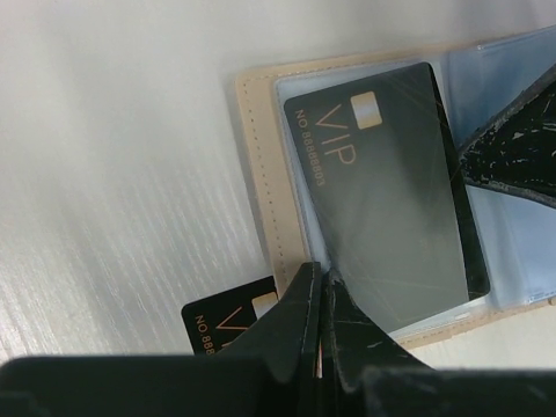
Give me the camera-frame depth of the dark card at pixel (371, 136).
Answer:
151 millimetres
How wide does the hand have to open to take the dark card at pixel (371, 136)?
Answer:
53 millimetres
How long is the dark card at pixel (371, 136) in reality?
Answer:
84 millimetres
